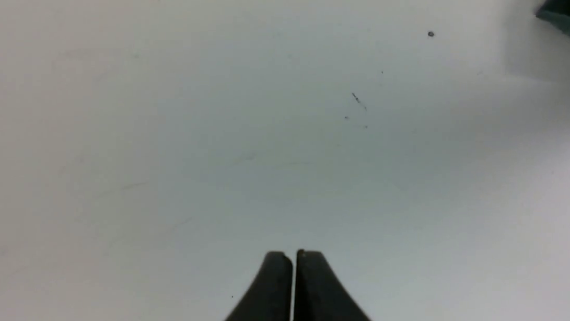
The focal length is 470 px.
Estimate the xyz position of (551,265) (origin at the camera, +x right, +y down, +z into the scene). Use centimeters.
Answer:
(19.3, 7.6, 34.3)

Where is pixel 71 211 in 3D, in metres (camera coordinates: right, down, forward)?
(-0.112, 0.027, 0.250)

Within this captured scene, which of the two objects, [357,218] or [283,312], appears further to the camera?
[357,218]

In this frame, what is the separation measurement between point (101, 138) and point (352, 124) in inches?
5.65

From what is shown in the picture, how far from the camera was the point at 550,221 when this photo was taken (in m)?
0.337

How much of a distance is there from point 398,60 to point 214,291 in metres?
0.178

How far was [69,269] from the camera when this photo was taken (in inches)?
9.97

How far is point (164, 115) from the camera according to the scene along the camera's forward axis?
0.257 metres

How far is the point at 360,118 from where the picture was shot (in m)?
0.288

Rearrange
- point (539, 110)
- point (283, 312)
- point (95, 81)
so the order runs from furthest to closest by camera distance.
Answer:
point (539, 110) > point (95, 81) > point (283, 312)

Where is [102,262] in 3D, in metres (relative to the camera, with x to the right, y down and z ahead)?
(-0.099, 0.056, 0.258)

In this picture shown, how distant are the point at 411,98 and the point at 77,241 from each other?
21.2cm

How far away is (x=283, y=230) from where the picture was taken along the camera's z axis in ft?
0.931

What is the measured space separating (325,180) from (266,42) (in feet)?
0.290

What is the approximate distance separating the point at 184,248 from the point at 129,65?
4.13 inches

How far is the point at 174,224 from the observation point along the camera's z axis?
0.871ft

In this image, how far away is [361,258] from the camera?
300mm

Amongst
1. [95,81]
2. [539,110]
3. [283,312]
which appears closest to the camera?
[283,312]

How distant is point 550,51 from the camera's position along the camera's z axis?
31.9cm

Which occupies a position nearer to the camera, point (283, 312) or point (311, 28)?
point (283, 312)

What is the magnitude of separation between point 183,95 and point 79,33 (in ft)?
0.193

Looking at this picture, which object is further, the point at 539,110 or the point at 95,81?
the point at 539,110

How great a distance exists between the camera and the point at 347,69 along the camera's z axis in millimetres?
282
